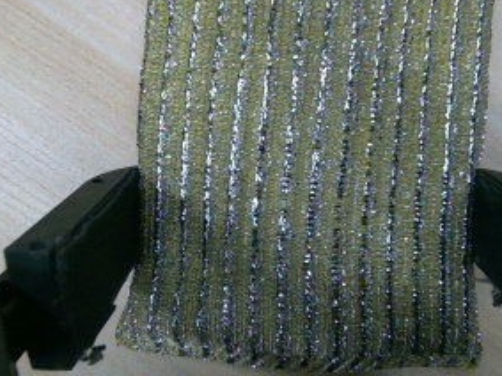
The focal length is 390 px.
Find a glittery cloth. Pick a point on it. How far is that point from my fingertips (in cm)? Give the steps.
Where the fingertips would meet: at (300, 192), depth ≈ 11.2 cm
Glittery cloth: at (316, 57), depth ≈ 9.0 cm
Ahead = object depth − fingertip depth = 9.0 − 11.2 = -2.2 cm
Right of the fingertips ≈ 0.2 cm
Down from the fingertips ≈ -3.3 cm
Distance = √(ahead² + right² + down²) = √((-2.2)² + 0.2² + (-3.3)²) = 4.0 cm
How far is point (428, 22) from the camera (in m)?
0.09
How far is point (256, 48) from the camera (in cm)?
9.0
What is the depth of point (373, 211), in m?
0.09
